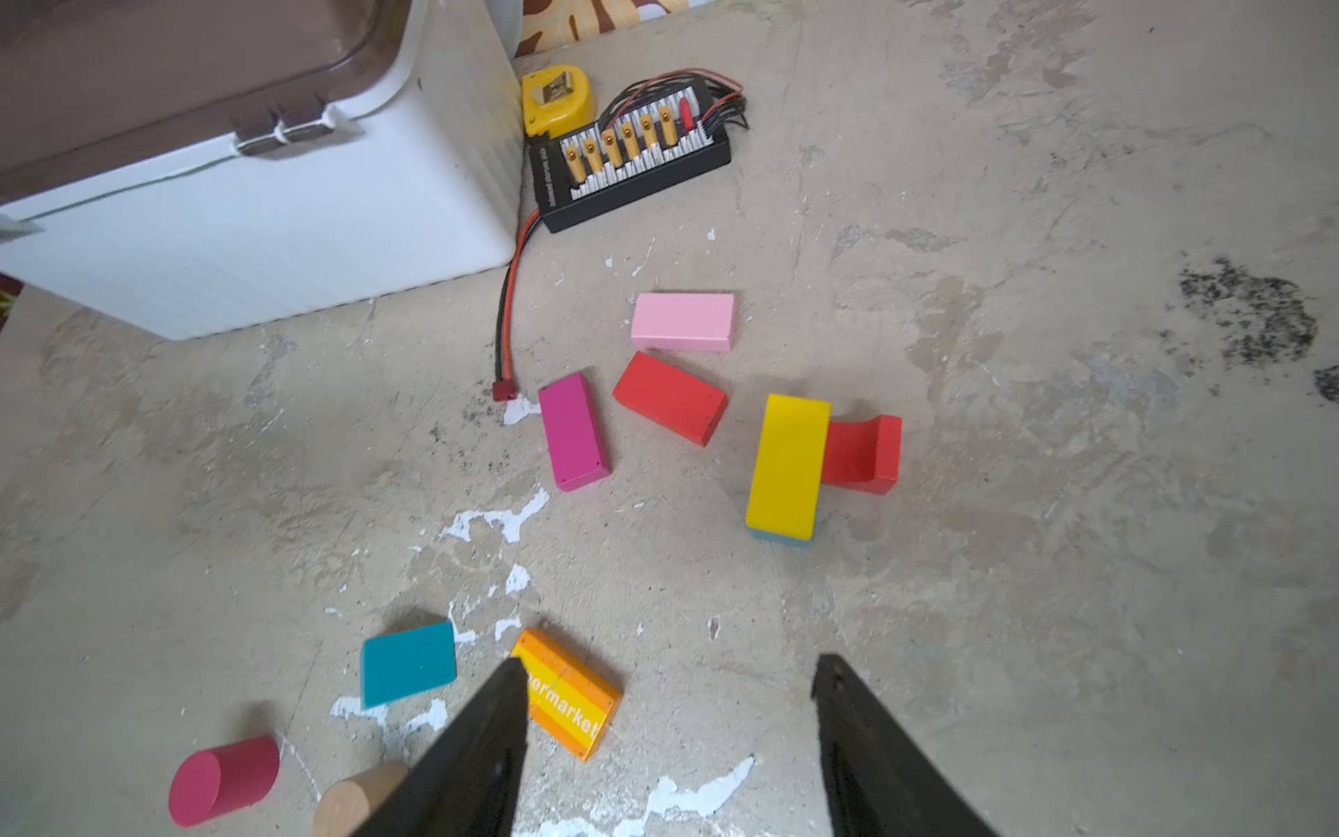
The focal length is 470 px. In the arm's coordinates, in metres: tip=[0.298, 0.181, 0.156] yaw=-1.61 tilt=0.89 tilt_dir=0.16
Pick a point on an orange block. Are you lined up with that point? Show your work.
Orange block: at (574, 702)
Going straight down, the gripper lands at: (735, 652)
Gap right in the image ≈ -0.074 m
Gap up in the image ≈ -0.020 m
Image right, in the arm's axes = (cos(yaw), sin(yaw)) = (cos(-1.61), sin(-1.61)) = (-0.039, -0.999)
Image up, in the arm's axes = (-sin(yaw), cos(yaw)) = (0.999, -0.039)
Move = gap right × image right + gap up × image up = -0.074 × (-0.039, -0.999) + (-0.020) × (0.999, -0.039) = (-0.017, 0.075) m
Goal = tip + move = (0.298, 0.181) + (-0.017, 0.075) = (0.281, 0.256) m
Distance to move = √((-0.017)² + 0.075²) = 0.077 m
Lined up (within 0.02 m)? 0.077 ≥ 0.02, so no
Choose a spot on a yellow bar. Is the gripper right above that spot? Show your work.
Yellow bar: at (788, 472)
Going straight down, the gripper lands at: (735, 652)
Gap right in the image ≈ 0.031 m
Gap up in the image ≈ 0.068 m
Image right, in the arm's axes = (cos(yaw), sin(yaw)) = (cos(-1.61), sin(-1.61)) = (-0.039, -0.999)
Image up, in the arm's axes = (-sin(yaw), cos(yaw)) = (0.999, -0.039)
Move = gap right × image right + gap up × image up = 0.031 × (-0.039, -0.999) + 0.068 × (0.999, -0.039) = (0.067, -0.034) m
Goal = tip + move = (0.298, 0.181) + (0.067, -0.034) = (0.365, 0.147) m
Distance to move = √(0.067² + (-0.034)²) = 0.075 m
Lined up (within 0.02 m)? 0.075 ≥ 0.02, so no
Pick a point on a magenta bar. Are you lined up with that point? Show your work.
Magenta bar: at (579, 457)
Going straight down, the gripper lands at: (735, 652)
Gap right in the image ≈ -0.080 m
Gap up in the image ≈ 0.092 m
Image right, in the arm's axes = (cos(yaw), sin(yaw)) = (cos(-1.61), sin(-1.61)) = (-0.039, -0.999)
Image up, in the arm's axes = (-sin(yaw), cos(yaw)) = (0.999, -0.039)
Move = gap right × image right + gap up × image up = -0.080 × (-0.039, -0.999) + 0.092 × (0.999, -0.039) = (0.095, 0.076) m
Goal = tip + move = (0.298, 0.181) + (0.095, 0.076) = (0.393, 0.257) m
Distance to move = √(0.095² + 0.076²) = 0.122 m
Lined up (within 0.02 m)? 0.122 ≥ 0.02, so no
